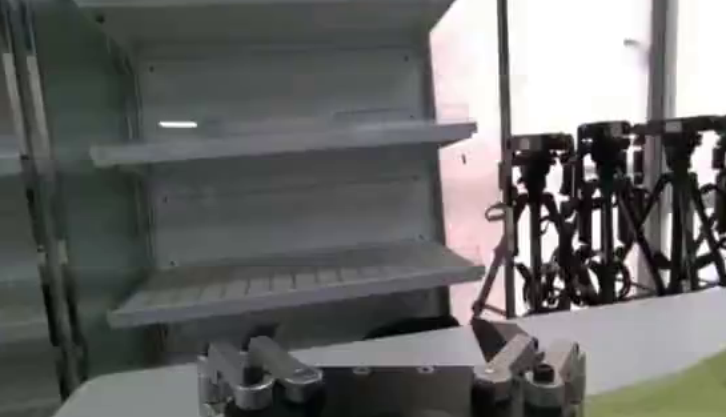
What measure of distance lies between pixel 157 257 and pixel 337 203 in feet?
1.87

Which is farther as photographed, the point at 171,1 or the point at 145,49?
the point at 145,49

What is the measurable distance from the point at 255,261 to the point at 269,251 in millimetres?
78

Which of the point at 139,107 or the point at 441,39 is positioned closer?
the point at 139,107

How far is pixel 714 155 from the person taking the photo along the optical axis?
152.3 centimetres

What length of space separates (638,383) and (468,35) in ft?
4.92

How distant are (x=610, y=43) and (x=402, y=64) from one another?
38.27 inches

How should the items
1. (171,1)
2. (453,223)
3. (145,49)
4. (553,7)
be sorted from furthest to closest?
(553,7)
(453,223)
(145,49)
(171,1)

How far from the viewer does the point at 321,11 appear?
1.12 m

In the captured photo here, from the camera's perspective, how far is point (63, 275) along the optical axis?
850mm

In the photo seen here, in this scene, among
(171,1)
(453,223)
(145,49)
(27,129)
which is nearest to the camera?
(27,129)

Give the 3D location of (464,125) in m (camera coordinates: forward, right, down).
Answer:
(1.099, 0.251, -0.204)

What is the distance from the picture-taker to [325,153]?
1.39 m

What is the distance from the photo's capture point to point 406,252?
131.7cm

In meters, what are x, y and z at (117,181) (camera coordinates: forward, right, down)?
(1.163, -0.655, -0.071)

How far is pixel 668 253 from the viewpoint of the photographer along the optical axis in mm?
1586

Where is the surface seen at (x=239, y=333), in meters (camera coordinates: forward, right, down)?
(1.326, -0.378, 0.382)

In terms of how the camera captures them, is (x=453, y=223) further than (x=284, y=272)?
Yes

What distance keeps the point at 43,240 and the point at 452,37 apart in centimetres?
142.6

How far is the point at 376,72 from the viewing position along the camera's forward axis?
1440 mm

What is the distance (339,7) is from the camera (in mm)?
1099

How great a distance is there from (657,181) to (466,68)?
0.77 meters

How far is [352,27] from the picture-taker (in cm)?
127.6
